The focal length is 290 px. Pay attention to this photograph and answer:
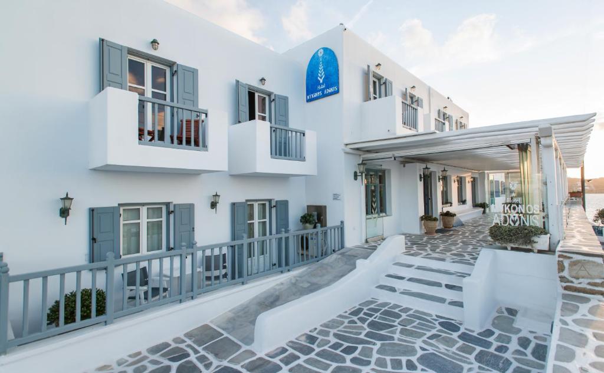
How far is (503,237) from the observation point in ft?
20.6

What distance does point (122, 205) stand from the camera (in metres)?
6.08

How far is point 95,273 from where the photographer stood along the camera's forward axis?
4379 millimetres

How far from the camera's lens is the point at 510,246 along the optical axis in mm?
6285

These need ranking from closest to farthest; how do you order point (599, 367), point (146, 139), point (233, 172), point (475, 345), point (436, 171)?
1. point (599, 367)
2. point (475, 345)
3. point (146, 139)
4. point (233, 172)
5. point (436, 171)

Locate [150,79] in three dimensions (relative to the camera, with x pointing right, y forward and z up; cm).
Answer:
(-351, 671, 249)

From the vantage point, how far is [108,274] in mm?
4512

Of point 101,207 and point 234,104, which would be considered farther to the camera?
point 234,104

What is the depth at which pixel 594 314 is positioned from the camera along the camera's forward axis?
412 centimetres

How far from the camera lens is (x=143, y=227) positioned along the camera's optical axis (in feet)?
20.9

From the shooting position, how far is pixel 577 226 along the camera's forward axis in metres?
8.05

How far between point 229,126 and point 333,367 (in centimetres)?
608

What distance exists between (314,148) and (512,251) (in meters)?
5.44

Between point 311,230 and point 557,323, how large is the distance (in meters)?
5.05

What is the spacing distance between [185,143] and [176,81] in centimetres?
196

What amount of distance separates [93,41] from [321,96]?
6.14 metres

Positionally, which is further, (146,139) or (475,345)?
(146,139)

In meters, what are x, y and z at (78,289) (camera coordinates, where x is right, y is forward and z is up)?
(-3.31, 4.29, -1.52)

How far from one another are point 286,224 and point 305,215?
0.66 m

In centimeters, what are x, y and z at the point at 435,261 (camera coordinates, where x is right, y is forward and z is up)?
(329, 716, -185)

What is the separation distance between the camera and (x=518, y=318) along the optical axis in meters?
5.42

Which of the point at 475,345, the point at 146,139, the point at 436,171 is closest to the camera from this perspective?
the point at 475,345

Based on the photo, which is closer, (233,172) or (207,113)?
(207,113)
